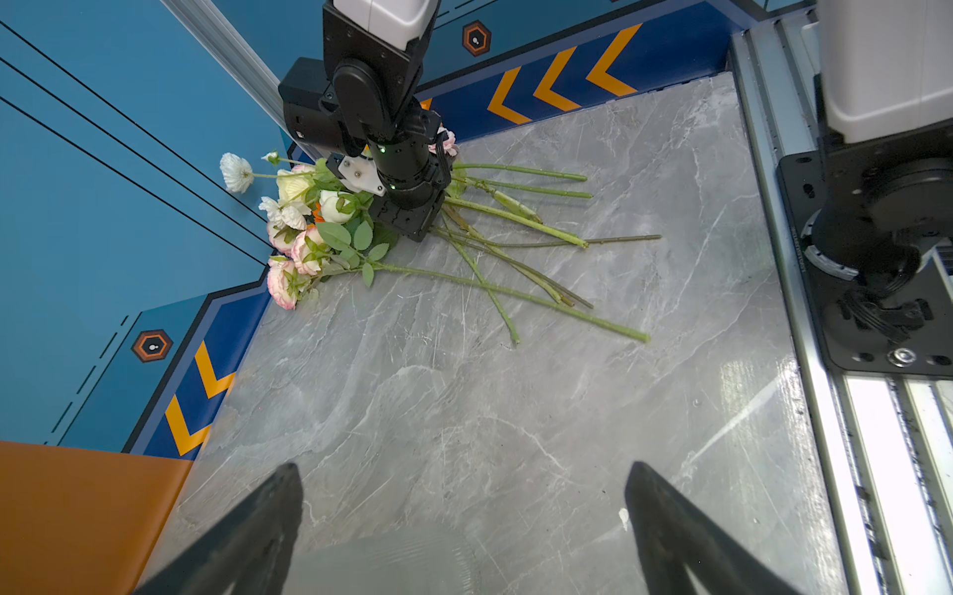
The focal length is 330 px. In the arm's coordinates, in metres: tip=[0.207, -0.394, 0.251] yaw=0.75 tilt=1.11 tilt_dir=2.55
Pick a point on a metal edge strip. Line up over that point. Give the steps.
Metal edge strip: at (835, 453)
Spot straight below the gripper: (585, 513)
Offset right in the picture: about 0.173 m
Offset up in the picture: about 0.029 m
Picture right, in the arm's axes = (cos(yaw), sin(yaw)) = (cos(0.75), sin(0.75)) = (0.732, 0.682)
Picture up, in the arm's axes = (-sin(yaw), cos(yaw)) = (-0.682, 0.732)
Move = offset right * picture right + offset up * picture up = 0.173 * (0.732, 0.682) + 0.029 * (-0.682, 0.732) = (0.107, 0.139) m
New position = tip + move = (0.207, -0.394) + (0.107, 0.139) = (0.314, -0.255) m
Length of the move = sqrt(0.107^2 + 0.139^2) = 0.175 m
Lined up before the move (within 0.02 m)? 0.175 >= 0.02, so no
